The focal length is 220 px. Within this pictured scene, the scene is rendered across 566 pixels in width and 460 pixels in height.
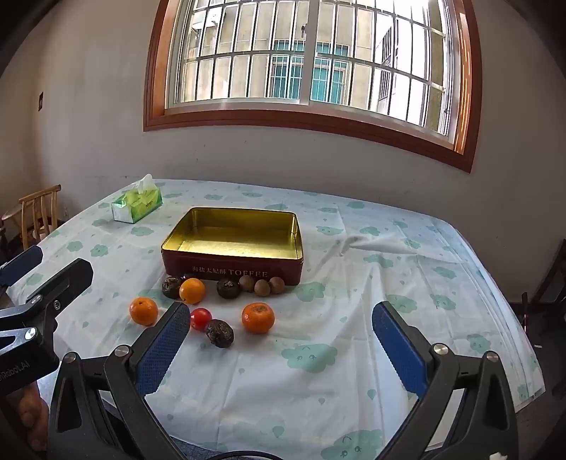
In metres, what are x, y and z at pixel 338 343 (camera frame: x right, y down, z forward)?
(0.074, 0.134, 0.256)

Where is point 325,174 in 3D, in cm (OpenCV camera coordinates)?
(17.2, -26.1, 82.2)

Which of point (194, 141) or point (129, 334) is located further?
point (194, 141)

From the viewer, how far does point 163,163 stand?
0.908 metres

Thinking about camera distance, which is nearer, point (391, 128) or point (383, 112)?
point (391, 128)

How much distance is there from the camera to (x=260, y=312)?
0.260m

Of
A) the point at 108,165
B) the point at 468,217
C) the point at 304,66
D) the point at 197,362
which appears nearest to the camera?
the point at 197,362

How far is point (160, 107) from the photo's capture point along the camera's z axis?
0.812 metres

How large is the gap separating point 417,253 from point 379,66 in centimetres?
90.4

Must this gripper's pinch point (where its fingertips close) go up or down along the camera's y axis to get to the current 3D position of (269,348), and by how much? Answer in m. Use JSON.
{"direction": "down", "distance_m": 0.097}

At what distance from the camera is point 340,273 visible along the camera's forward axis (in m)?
0.386

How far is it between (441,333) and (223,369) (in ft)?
1.094

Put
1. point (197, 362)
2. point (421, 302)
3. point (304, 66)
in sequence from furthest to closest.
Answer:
point (304, 66) > point (421, 302) > point (197, 362)

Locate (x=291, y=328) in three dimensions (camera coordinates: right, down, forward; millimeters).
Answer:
(13, 118, 276)

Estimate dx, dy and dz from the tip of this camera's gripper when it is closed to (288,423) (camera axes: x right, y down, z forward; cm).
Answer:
(0.6, 15.0, 3.5)

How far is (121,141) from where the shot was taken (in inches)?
34.40

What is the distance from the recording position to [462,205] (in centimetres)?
74.1

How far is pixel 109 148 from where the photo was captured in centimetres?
90.4

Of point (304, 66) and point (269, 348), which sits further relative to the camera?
point (304, 66)

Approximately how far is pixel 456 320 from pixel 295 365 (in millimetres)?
308

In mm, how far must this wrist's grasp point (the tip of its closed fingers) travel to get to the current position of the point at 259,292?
193

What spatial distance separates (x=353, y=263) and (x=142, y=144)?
1.119 metres

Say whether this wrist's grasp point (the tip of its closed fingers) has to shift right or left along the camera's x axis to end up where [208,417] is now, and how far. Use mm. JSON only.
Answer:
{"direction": "left", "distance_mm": 76}

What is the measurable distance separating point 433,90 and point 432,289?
1022 mm

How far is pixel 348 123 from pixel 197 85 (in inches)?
32.82

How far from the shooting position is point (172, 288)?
290mm

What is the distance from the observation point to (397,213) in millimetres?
681
